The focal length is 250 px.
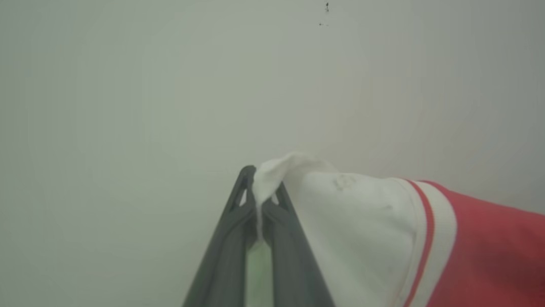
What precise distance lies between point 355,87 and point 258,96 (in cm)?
12.9

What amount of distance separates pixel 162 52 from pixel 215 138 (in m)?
0.104

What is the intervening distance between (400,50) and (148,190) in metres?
0.373

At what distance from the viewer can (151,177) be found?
27.7cm

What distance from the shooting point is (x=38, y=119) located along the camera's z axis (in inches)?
9.99

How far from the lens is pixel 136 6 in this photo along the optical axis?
9.95 inches

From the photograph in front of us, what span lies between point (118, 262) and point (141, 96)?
198mm

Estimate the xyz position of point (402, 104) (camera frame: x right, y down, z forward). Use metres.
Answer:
(0.170, -0.065, 0.325)

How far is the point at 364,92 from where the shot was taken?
1.037 feet

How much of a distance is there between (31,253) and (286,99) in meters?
0.350

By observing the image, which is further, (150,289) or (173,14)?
(150,289)

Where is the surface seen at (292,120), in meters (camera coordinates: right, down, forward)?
(0.022, -0.038, 0.284)

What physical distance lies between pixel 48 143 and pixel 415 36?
476 mm

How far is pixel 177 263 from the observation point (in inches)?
11.70

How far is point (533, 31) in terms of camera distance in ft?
1.165

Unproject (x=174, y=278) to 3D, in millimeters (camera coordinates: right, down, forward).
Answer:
(-120, 153, 300)

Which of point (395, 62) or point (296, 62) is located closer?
point (296, 62)

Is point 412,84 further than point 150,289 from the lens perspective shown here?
Yes

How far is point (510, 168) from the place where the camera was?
1.078 feet

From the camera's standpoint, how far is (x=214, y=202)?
0.951 ft

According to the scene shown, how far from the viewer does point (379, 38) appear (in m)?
0.339
